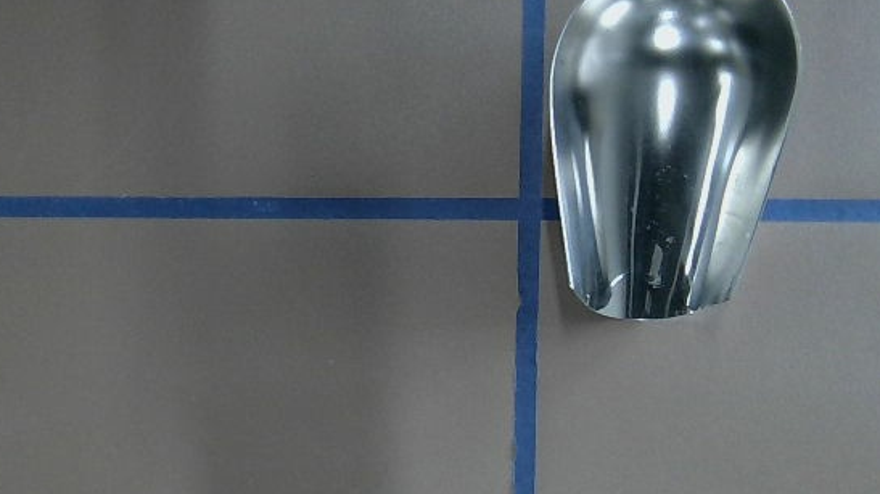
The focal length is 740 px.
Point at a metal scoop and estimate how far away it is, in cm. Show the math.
Pixel: (676, 60)
Endpoints: (551, 124), (785, 124)
Size in the image = 785 − 551 = 234 px
Real size ≈ 9.4 cm
Depth = focal length × real size ÷ size in the image = 740 × 9.4 ÷ 234 = 29.7 cm
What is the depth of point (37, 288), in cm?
35.3
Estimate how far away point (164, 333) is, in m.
0.350
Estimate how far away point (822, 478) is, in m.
0.334
